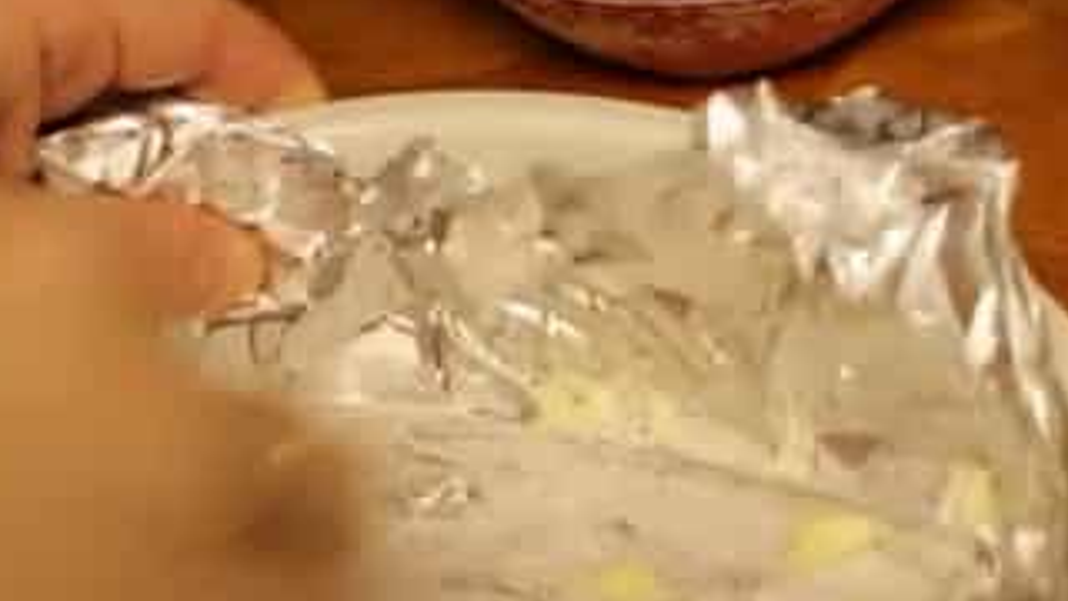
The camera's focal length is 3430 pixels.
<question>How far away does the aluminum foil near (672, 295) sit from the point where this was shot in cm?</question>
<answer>63.9 cm</answer>
